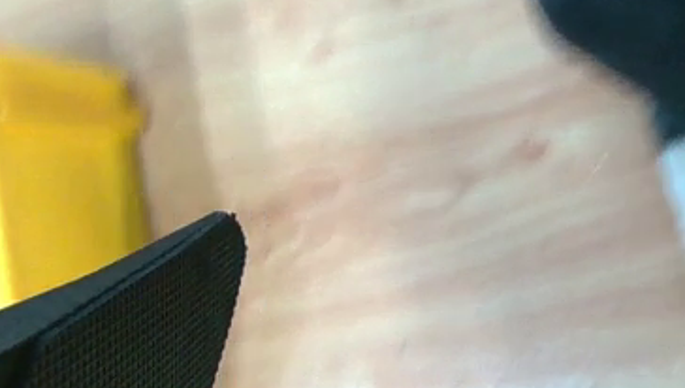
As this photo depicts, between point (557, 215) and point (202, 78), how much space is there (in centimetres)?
17.0

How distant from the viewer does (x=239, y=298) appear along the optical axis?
1.129 ft

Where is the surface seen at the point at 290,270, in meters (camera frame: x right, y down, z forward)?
(-0.018, 0.029, 0.333)

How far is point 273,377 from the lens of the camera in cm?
33.3

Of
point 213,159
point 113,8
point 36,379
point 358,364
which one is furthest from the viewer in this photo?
point 113,8

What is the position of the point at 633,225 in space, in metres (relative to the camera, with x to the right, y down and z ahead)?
(0.097, 0.011, 0.261)

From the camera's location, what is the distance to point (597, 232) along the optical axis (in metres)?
0.267

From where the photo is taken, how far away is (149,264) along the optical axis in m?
0.124

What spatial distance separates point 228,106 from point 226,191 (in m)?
0.036

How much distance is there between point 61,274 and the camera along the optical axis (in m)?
0.324

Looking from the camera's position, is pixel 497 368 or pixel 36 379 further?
pixel 497 368

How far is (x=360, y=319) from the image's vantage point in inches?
12.38

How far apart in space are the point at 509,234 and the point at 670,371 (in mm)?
72

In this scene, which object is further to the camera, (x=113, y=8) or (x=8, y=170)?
(x=113, y=8)

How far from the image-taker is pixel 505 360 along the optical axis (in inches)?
11.12

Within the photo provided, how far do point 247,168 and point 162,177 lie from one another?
4.5 cm

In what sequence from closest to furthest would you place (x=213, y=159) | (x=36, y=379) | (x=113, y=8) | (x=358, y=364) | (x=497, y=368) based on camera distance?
(x=36, y=379), (x=497, y=368), (x=358, y=364), (x=213, y=159), (x=113, y=8)

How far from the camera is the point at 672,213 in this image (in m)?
0.254

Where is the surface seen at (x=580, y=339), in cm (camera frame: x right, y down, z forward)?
(8.1, 5.0, 26.8)

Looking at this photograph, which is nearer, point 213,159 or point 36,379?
point 36,379

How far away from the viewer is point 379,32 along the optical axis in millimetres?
319

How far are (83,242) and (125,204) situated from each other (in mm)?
32

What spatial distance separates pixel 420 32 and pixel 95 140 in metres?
0.144
